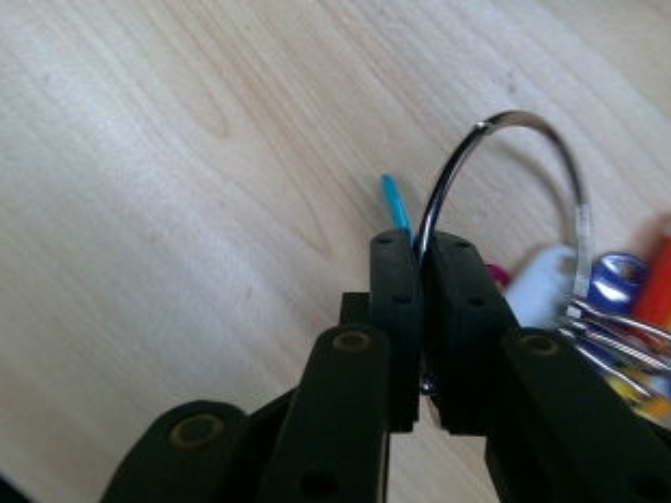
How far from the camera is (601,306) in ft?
0.51

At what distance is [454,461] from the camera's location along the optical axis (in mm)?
170

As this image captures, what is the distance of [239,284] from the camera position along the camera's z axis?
0.522 ft

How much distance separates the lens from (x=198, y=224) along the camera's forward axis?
6.13 inches

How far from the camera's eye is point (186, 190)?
154mm

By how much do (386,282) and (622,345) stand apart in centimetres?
10.7

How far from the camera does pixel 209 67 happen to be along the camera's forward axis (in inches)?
5.82

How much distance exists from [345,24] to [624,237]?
120mm

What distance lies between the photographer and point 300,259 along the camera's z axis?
158mm

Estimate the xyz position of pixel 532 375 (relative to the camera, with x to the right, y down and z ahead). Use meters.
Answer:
(0.028, 0.017, 0.063)

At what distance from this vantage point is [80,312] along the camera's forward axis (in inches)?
6.31

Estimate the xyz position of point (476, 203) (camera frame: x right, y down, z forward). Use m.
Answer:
(0.048, -0.016, 0.154)

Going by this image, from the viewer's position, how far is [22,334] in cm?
16.1

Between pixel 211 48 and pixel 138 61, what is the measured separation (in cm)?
2.2

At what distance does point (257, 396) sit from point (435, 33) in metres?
0.14

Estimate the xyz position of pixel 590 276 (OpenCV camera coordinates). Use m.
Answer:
(0.089, 0.009, 0.156)

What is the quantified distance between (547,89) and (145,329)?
15.5 cm

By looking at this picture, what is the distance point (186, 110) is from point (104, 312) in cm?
7.1
